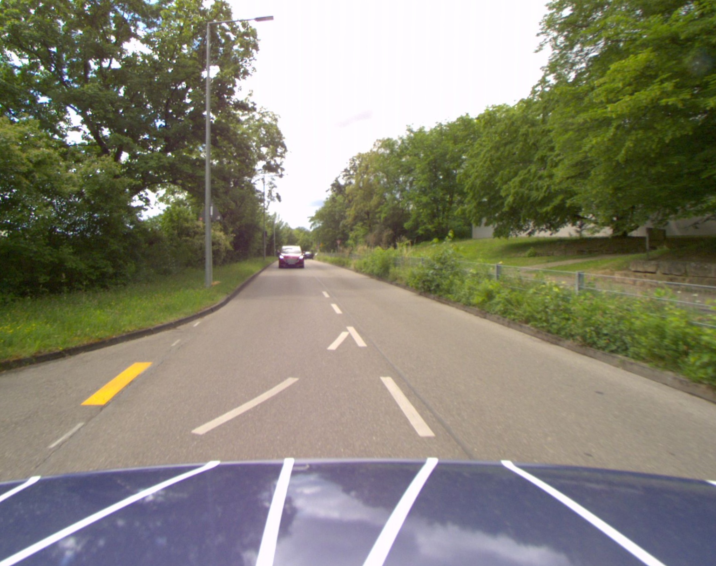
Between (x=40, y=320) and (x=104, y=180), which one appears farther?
(x=104, y=180)

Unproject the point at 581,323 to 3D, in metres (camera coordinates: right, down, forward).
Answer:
(2.86, 0.50, 6.26)

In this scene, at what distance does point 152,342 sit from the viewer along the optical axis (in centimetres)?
711

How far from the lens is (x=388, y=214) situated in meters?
50.2

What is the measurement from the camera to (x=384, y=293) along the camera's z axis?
48.4 feet

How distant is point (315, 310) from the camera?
10.8 meters

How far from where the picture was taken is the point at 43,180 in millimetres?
8553

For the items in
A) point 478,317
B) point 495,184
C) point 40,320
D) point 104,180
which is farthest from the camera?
point 495,184

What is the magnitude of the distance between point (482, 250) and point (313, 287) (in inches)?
866

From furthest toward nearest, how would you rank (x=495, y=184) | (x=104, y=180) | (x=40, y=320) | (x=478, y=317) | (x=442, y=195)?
1. (x=442, y=195)
2. (x=495, y=184)
3. (x=104, y=180)
4. (x=478, y=317)
5. (x=40, y=320)

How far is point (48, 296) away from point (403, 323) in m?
9.51

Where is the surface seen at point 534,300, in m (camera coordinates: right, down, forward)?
(2.99, 0.27, 8.15)

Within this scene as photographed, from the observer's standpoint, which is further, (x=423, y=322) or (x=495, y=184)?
(x=495, y=184)

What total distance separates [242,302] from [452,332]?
20.5 ft

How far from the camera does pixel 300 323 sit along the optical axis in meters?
8.96

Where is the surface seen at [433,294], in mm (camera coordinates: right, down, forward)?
(1844, 267, 11747)

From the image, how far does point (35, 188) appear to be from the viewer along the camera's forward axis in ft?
26.9

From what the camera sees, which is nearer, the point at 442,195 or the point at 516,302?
the point at 516,302

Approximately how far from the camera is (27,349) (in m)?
5.57

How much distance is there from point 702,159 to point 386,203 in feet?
127

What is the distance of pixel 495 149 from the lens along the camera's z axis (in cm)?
2632

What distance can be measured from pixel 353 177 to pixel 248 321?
55043 mm

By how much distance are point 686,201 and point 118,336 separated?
14.0 meters
